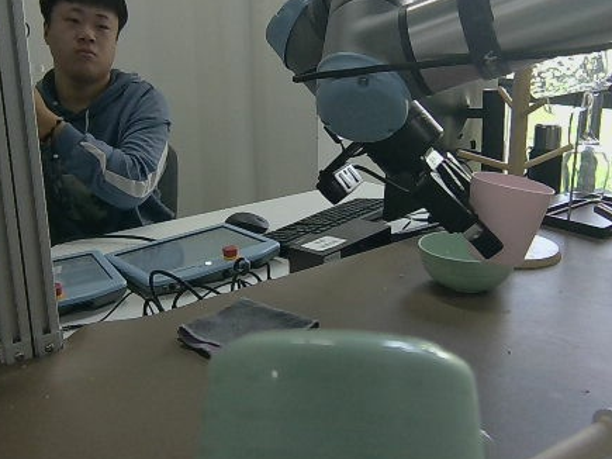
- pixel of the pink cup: (511,213)
